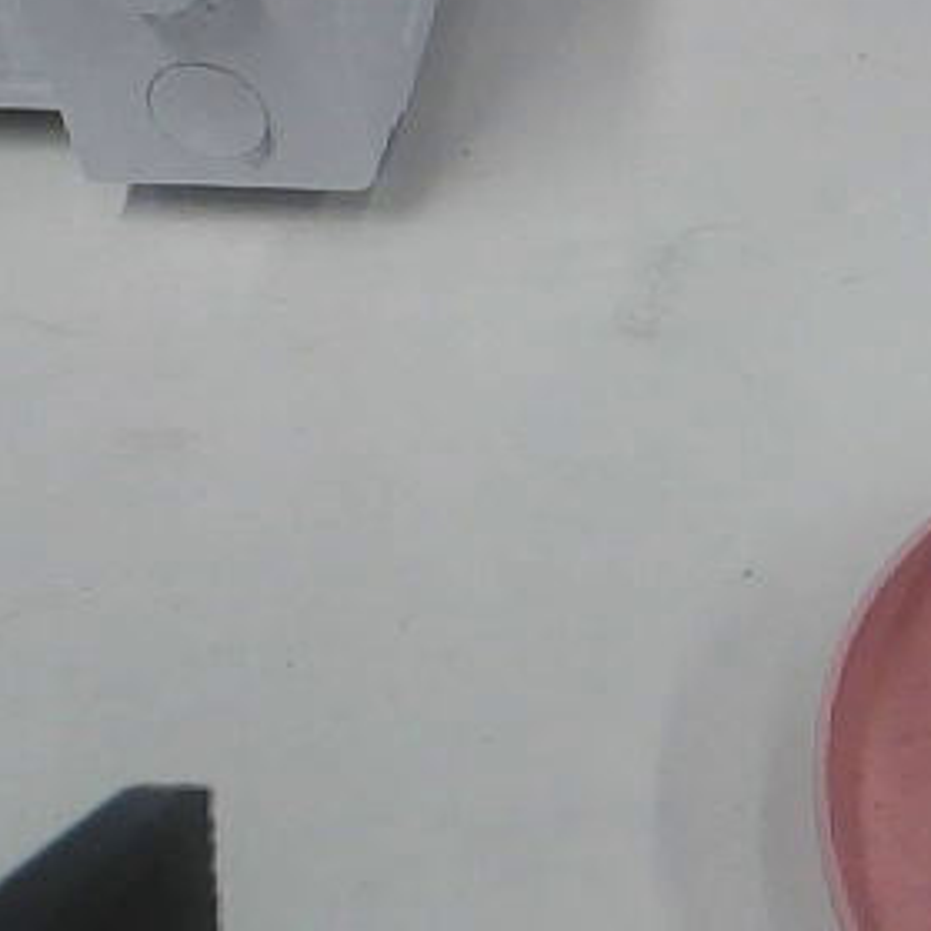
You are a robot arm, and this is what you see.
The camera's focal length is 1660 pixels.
Q1. Pulling the round button at pixel (208,108) toward the side edge of the photo it's farthest from: left or right?
(a) right (b) left
A1. a

Q2. To push the round button at pixel (208,108) off the farther of the photo's left and right edges, which side of it do I poke, right or left?
(a) right (b) left
A2. b

